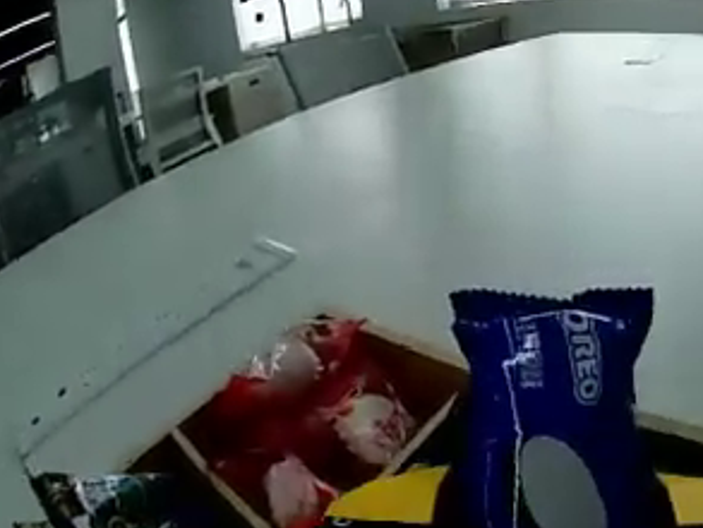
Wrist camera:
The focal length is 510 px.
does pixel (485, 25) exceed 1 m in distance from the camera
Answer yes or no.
Yes.
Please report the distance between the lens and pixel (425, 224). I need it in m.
0.423 m.
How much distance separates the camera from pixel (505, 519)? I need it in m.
0.087 m.
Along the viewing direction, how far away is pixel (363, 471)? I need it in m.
0.180 m.
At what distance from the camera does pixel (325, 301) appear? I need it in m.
0.356 m.
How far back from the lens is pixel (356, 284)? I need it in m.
0.365 m.
